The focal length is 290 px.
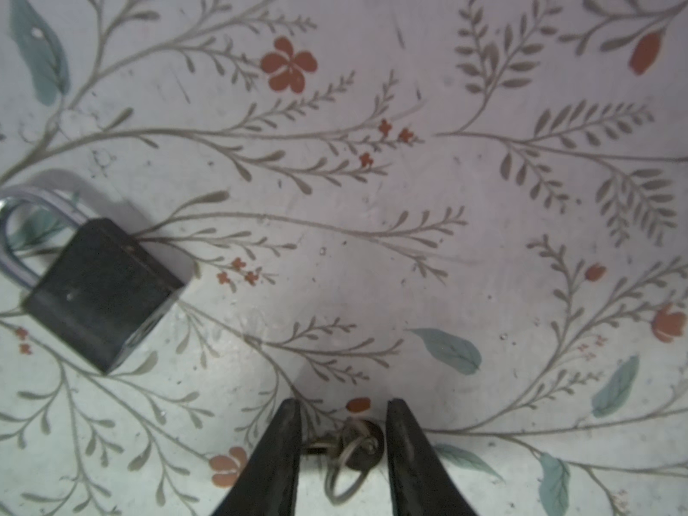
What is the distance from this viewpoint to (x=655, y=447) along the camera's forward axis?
105 millimetres

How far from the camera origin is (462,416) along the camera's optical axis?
0.330ft

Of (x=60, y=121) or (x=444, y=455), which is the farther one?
(x=444, y=455)

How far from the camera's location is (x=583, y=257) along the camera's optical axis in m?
0.091

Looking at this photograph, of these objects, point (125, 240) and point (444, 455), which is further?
point (444, 455)

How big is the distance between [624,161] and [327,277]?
0.096 m

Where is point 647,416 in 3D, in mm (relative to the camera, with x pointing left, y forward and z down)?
(-107, 102, 52)

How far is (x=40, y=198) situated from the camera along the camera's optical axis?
77 mm

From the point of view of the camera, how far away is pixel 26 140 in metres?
0.081

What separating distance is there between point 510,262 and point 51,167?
0.459 feet

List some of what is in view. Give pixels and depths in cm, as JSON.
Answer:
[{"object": "key", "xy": [355, 441], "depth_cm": 9.9}, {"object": "padlock", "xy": [99, 291], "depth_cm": 7.8}]

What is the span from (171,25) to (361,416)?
12.3cm

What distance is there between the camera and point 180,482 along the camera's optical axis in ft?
0.336

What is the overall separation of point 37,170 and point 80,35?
37 millimetres

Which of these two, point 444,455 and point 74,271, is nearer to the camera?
point 74,271

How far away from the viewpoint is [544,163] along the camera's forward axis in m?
0.086

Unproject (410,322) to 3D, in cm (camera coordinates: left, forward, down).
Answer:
(-2.2, 9.4, 1.9)

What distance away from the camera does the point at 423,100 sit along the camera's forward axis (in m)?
0.082
